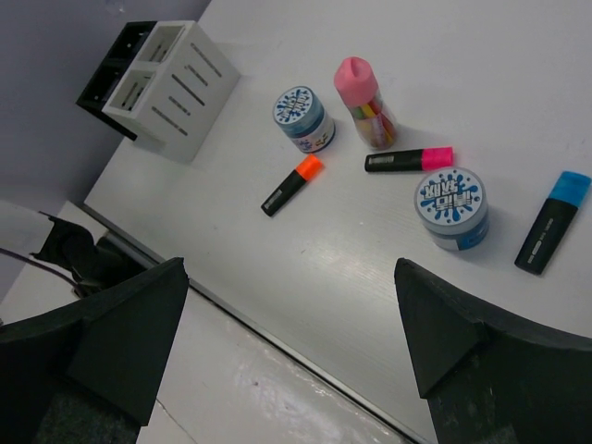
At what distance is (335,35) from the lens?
59.8cm

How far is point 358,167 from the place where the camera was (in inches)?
18.84

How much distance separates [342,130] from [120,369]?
1.513ft

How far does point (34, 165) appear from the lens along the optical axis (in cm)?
72.0

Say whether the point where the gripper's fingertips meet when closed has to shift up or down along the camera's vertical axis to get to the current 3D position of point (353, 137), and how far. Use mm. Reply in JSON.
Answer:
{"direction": "up", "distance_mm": 132}

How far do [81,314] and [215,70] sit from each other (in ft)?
2.037

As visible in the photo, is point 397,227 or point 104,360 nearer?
point 104,360

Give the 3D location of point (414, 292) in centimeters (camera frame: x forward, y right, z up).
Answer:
(12.1, 3.7, -2.5)

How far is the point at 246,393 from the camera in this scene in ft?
1.402

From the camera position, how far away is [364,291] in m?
0.412

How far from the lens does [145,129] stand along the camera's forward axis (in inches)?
23.11

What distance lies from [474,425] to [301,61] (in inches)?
24.39

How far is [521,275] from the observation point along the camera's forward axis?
34.6cm

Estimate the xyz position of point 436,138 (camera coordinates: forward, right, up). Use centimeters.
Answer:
(44.3, 16.1, 9.9)

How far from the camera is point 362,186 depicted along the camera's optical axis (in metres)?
0.466

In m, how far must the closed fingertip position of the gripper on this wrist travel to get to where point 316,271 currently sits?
0.305

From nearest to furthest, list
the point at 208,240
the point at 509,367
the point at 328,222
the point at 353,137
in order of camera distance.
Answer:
the point at 509,367 < the point at 328,222 < the point at 353,137 < the point at 208,240

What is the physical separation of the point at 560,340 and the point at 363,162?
1.393 ft

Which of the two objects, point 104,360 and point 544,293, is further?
point 544,293

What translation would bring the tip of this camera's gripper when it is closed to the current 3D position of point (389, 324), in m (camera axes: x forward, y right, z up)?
(0.237, 0.097, -0.093)

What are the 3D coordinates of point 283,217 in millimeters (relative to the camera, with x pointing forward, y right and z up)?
(505, -29, 2)

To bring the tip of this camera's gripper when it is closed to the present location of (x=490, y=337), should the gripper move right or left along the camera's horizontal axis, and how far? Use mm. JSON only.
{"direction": "right", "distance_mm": 44}

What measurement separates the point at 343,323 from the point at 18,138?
70.9 centimetres

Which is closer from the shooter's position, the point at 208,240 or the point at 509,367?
the point at 509,367

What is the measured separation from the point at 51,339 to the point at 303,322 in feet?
1.246

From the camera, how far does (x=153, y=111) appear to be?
56.4 centimetres

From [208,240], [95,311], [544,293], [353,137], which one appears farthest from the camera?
[208,240]
